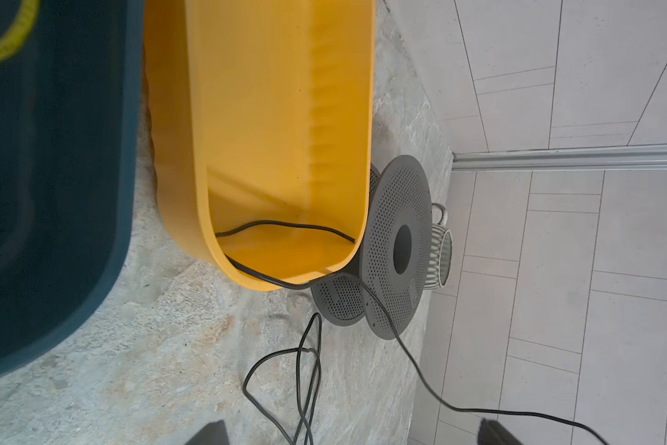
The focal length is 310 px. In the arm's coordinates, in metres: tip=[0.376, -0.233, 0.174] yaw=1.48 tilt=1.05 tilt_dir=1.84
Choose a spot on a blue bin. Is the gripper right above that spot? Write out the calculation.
Blue bin: pixel (31, 182)
Going straight down, the gripper lands at: (106, 332)
Gap right in the picture ≈ -0.025 m
Gap up in the picture ≈ 0.076 m
Picture right, in the arm's axes = (cos(yaw), sin(yaw)) = (cos(1.48), sin(1.48)) = (0.091, 0.996)
Picture up, in the arm's axes = (-sin(yaw), cos(yaw)) = (-0.996, 0.091)
Move = gap right × picture right + gap up × picture up = -0.025 × (0.091, 0.996) + 0.076 × (-0.996, 0.091) = (-0.078, -0.018) m
New position = tip + move = (0.376, -0.233) + (-0.078, -0.018) = (0.298, -0.251) m
Length of the move = √((-0.078)² + (-0.018)²) = 0.080 m
Lined up (within 0.02 m)? 0.080 ≥ 0.02, so no
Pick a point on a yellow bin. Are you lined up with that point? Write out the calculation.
Yellow bin: pixel (258, 36)
Going straight down, the gripper lands at: (106, 332)
Gap right in the picture ≈ 0.111 m
Gap up in the picture ≈ 0.185 m
Picture right, in the arm's axes = (cos(yaw), sin(yaw)) = (cos(1.48), sin(1.48)) = (0.091, 0.996)
Picture up, in the arm's axes = (-sin(yaw), cos(yaw)) = (-0.996, 0.091)
Move = gap right × picture right + gap up × picture up = 0.111 × (0.091, 0.996) + 0.185 × (-0.996, 0.091) = (-0.174, 0.127) m
New position = tip + move = (0.376, -0.233) + (-0.174, 0.127) = (0.202, -0.106) m
Length of the move = √((-0.174)² + 0.127²) = 0.215 m
Lined up (within 0.02 m)? 0.215 ≥ 0.02, so no
